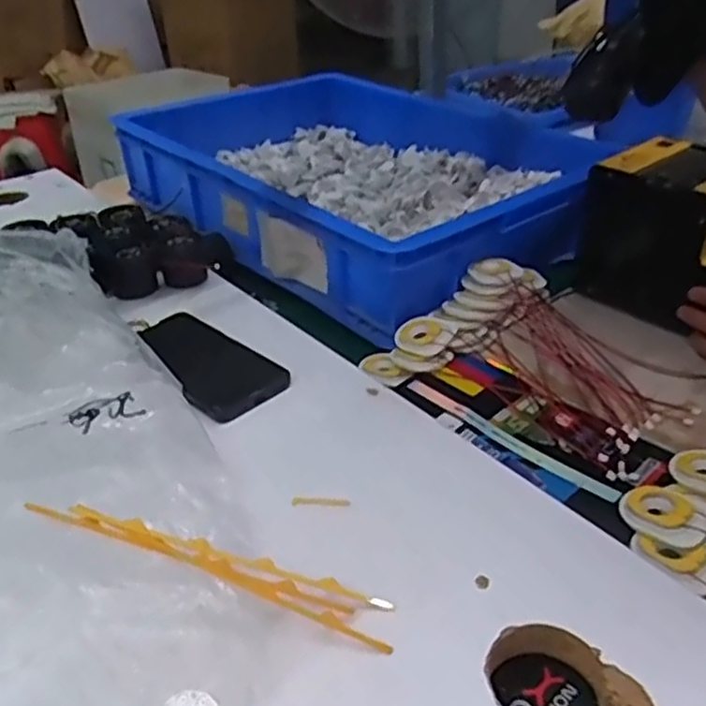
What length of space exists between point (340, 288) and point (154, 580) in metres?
0.423

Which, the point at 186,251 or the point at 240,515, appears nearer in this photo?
the point at 240,515

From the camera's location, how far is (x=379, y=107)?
1.147m

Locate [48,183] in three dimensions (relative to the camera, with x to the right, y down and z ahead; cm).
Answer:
(-47.3, -26.4, 110.8)

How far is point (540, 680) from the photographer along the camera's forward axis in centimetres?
40.0

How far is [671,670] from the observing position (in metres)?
0.371

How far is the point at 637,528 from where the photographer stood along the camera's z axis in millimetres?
480

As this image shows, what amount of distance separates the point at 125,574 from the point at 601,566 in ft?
0.917

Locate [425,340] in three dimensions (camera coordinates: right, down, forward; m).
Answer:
(0.069, -0.012, 0.674)

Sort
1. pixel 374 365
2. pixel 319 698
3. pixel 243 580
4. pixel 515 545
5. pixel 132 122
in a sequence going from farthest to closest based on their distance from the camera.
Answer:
pixel 132 122 > pixel 374 365 > pixel 515 545 > pixel 243 580 > pixel 319 698

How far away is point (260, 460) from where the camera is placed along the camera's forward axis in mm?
515

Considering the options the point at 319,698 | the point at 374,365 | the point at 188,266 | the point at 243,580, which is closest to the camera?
the point at 319,698

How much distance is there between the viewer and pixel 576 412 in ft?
1.977

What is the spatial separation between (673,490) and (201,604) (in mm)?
337

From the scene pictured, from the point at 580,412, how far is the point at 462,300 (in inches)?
6.67

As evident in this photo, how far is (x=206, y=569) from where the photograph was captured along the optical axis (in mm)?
400

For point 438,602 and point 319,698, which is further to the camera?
point 438,602

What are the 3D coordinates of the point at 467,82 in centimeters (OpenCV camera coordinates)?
(22.8, -53.8, 142.0)

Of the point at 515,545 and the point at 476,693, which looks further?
the point at 515,545

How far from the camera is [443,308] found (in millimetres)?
713

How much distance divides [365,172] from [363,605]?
792mm

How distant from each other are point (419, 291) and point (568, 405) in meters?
0.196

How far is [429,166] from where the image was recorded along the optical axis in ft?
3.380
